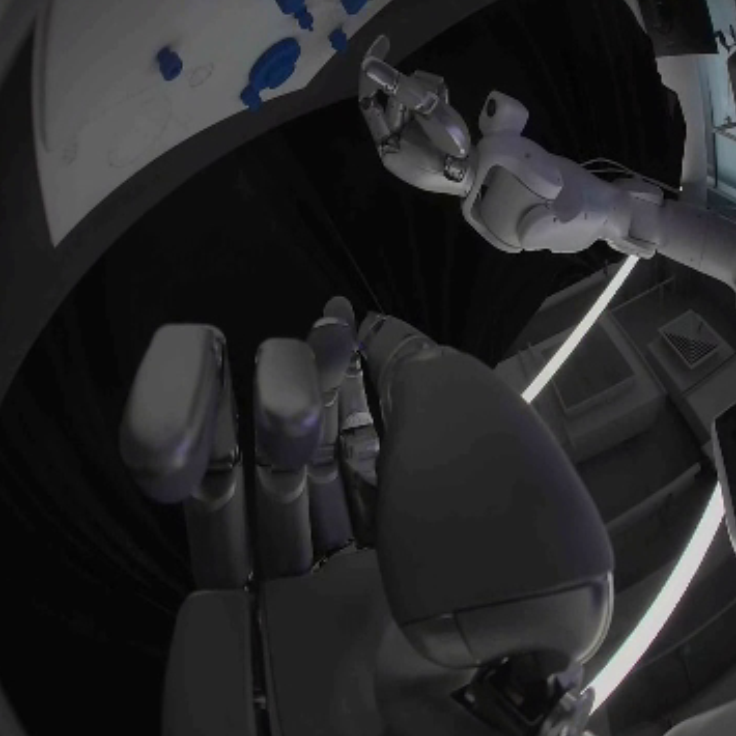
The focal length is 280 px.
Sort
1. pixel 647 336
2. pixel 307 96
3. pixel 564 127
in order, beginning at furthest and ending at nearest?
pixel 647 336 → pixel 564 127 → pixel 307 96

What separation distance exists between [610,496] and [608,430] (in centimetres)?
42.6

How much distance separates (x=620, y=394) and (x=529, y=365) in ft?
2.81

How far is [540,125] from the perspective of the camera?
0.76 m

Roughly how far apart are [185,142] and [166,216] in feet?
0.42

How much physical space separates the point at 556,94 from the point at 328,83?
0.94 metres

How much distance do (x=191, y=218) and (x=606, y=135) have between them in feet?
4.95

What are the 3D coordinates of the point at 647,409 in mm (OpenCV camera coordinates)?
(2192, 246, 1491)

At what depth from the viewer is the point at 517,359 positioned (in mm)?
2384

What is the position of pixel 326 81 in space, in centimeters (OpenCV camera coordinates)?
(-8.2, -39.3, 38.9)

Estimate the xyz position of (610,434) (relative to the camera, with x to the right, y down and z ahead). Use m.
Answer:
(1.917, 0.415, 1.667)

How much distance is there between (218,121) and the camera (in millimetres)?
247

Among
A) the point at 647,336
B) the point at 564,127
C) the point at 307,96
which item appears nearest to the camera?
the point at 307,96

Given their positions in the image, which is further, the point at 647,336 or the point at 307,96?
the point at 647,336

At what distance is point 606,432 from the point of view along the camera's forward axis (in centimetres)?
166.6

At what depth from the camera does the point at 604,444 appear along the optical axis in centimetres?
172.4

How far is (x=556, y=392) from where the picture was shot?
6.555 ft

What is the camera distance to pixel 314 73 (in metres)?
0.32

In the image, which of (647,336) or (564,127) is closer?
(564,127)

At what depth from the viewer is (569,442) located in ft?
5.80

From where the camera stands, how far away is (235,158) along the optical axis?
382mm

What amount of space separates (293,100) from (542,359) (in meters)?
2.55
